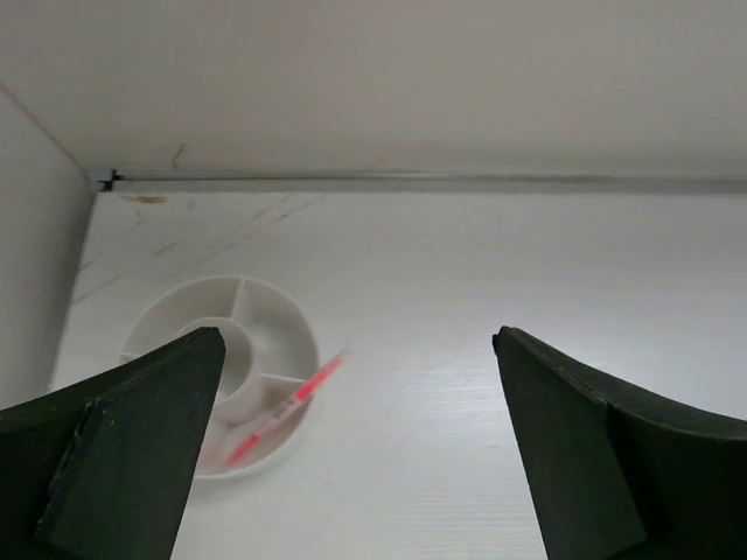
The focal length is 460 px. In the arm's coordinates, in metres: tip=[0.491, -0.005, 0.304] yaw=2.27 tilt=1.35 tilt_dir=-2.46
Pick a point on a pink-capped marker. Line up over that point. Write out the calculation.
Pink-capped marker: at (284, 411)
Spot straight below the gripper: (346, 447)
Error right in the picture ≈ -0.047 m
Error up in the picture ≈ 0.014 m
Picture right, in the arm's axes = (cos(yaw), sin(yaw)) = (cos(2.27), sin(2.27)) = (-0.644, 0.765)
Picture up, in the arm's axes = (-sin(yaw), cos(yaw)) = (-0.765, -0.644)
Move = error right * picture right + error up * picture up = -0.047 * (-0.644, 0.765) + 0.014 * (-0.765, -0.644) = (0.020, -0.045) m
New position = tip + move = (0.491, -0.005) + (0.020, -0.045) = (0.511, -0.050) m
Length of the move = sqrt(0.020^2 + (-0.045)^2) = 0.049 m
Lined up to begin with (within 0.02 m)? 0.049 >= 0.02, so no
